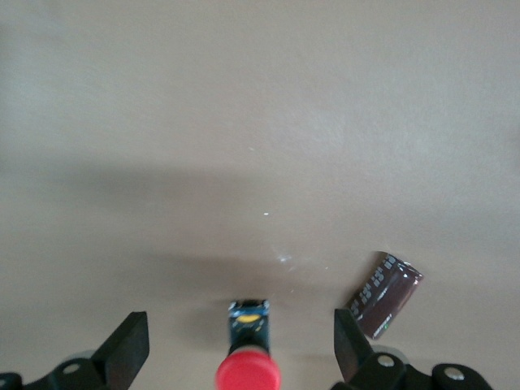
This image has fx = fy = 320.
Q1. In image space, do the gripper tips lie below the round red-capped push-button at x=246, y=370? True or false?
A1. False.

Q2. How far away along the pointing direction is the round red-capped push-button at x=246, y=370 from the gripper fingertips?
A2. Around 0.6 in forward.

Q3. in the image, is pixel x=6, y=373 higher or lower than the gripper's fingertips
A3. Pixel x=6, y=373 is lower in the image.

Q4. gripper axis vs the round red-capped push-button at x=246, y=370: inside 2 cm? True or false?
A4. False

